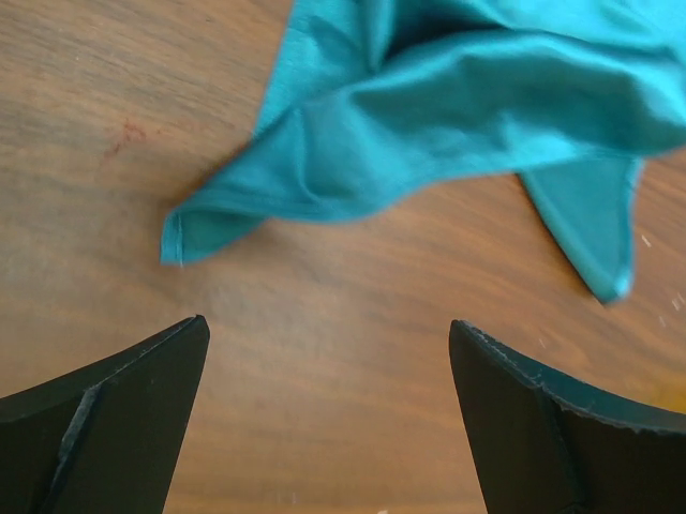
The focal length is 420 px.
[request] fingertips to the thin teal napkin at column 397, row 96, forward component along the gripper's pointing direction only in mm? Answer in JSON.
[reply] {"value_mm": 102}
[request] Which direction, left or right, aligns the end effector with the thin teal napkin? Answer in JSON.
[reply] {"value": "right"}
